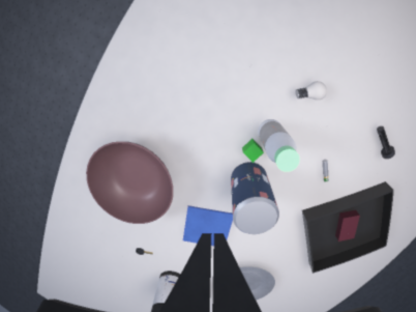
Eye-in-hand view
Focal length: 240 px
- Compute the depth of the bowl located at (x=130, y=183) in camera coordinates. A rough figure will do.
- approximately 18 inches
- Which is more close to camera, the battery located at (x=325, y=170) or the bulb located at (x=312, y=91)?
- the bulb
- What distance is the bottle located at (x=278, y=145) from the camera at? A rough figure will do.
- approximately 12 inches
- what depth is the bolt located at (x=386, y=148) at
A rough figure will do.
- approximately 15 inches
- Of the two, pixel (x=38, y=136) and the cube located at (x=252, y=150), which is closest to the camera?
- the cube located at (x=252, y=150)
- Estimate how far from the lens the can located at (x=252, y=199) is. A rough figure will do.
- approximately 12 inches
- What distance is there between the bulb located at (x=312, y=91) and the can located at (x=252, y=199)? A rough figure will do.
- approximately 7 inches
